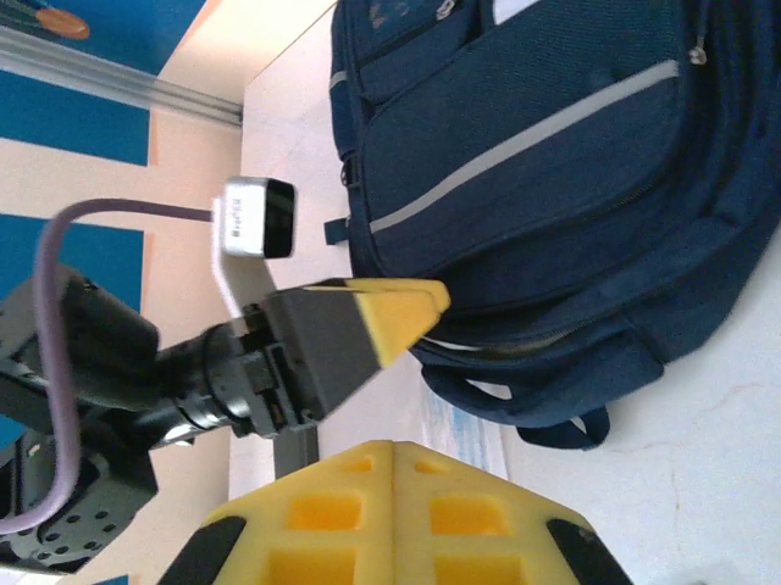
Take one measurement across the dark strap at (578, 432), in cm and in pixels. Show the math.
Physical span: about 5.1 cm
Edge pixels: (532, 443), (609, 425)
Span in pixels = sqrt((609 - 532)^2 + (443 - 425)^2) = 79 px
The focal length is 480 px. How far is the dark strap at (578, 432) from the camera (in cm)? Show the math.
Distance = focal length * physical span / span in pixels = 480 * 5.1 / 79 = 31.0 cm
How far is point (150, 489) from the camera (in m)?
0.268
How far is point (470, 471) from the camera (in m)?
0.078
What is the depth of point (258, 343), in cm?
23.3
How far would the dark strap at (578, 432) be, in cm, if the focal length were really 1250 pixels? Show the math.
Distance = focal length * physical span / span in pixels = 1250 * 5.1 / 79 = 80.7 cm
